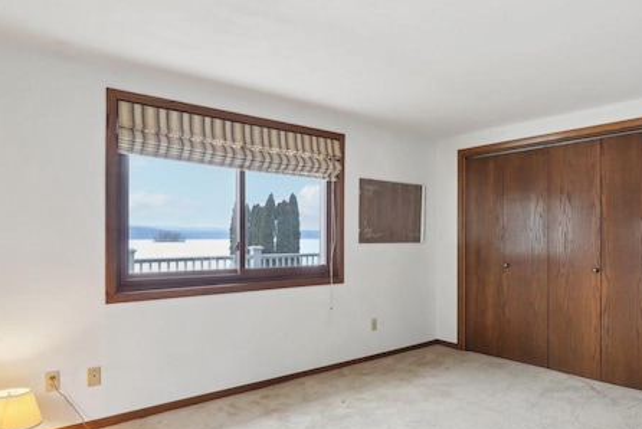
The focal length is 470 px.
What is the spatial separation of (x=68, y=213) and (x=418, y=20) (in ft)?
7.35

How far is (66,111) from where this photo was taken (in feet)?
9.66

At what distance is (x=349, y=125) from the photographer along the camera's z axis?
14.0 ft

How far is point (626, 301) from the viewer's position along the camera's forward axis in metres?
3.44

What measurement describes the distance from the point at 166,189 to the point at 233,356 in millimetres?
1290

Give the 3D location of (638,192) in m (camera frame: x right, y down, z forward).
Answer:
(2.43, -0.17, 3.42)

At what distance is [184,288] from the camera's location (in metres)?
3.32

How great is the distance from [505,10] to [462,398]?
2.51 metres

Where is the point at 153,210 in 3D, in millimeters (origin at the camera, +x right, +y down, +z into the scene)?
(-1116, -15, 3294)

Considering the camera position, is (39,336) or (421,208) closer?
(39,336)

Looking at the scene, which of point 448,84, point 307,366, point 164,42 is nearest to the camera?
point 164,42

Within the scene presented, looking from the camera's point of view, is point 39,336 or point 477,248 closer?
point 39,336

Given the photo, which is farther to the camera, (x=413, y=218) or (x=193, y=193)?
(x=413, y=218)

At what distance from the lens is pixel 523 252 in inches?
165

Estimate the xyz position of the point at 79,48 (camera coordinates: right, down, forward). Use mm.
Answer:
(-1316, -906, 2804)

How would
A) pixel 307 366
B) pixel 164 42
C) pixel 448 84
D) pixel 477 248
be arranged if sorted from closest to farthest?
pixel 164 42 → pixel 448 84 → pixel 307 366 → pixel 477 248

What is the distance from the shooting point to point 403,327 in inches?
183

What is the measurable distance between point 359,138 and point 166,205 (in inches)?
72.2

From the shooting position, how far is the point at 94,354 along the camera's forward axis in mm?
2942

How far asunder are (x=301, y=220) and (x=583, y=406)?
2.57 meters

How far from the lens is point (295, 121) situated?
389cm

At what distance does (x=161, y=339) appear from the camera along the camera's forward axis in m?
3.19

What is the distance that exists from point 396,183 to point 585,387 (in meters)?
2.43
